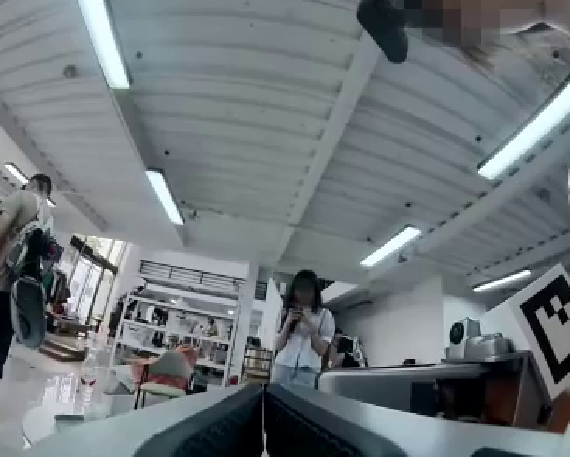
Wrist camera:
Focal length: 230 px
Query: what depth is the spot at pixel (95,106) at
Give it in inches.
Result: Its depth is about 75.1 in.
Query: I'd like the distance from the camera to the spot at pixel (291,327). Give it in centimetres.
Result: It's about 157.0 cm away.
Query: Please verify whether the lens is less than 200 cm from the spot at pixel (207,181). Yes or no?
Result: No.
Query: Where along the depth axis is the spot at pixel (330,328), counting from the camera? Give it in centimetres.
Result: Roughly 157.8 cm.
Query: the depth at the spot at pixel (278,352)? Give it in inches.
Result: Roughly 60.3 in from the viewpoint.
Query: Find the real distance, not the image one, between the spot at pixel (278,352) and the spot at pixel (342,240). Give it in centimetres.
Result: Around 267.7 cm.
